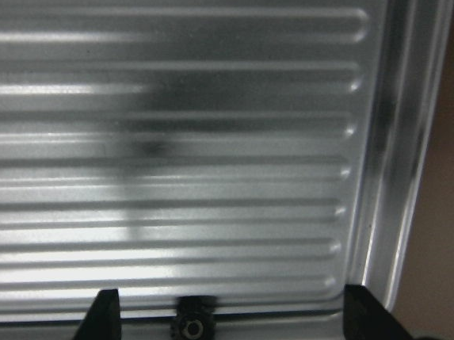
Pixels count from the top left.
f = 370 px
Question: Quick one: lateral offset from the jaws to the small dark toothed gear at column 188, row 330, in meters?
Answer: Left by 0.018 m.

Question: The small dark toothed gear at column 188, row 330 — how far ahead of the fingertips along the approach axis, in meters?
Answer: About 0.013 m.

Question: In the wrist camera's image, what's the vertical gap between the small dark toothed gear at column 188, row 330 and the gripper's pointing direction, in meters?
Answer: Down by 0.023 m.

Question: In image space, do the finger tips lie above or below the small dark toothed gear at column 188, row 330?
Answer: Above.

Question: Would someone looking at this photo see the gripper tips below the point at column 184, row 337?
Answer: No.

